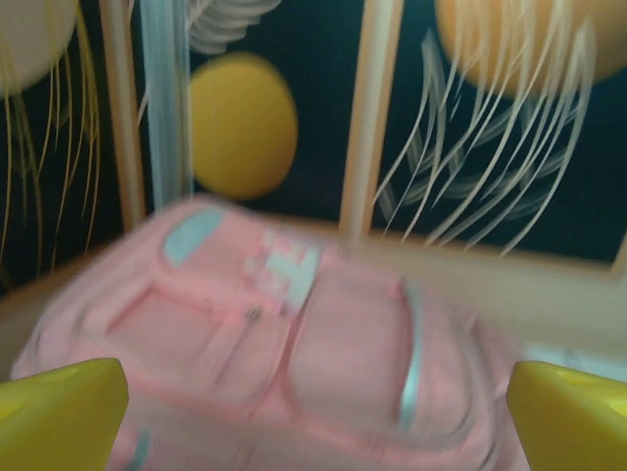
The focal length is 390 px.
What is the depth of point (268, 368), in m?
0.290
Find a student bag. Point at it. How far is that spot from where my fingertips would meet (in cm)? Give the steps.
Where the fingertips would meet: at (317, 379), depth ≈ 9.4 cm
Student bag: at (295, 362), depth ≈ 30.1 cm
Forward = object depth − fingertip depth = 30.1 − 9.4 = 20.7 cm
Right of the fingertips ≈ -1.4 cm
Down from the fingertips ≈ 6.3 cm
Distance = √(forward² + right² + down²) = √(20.7² + (-1.4)² + 6.3²) = 21.7 cm
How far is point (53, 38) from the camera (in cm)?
34.1
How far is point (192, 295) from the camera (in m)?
0.352
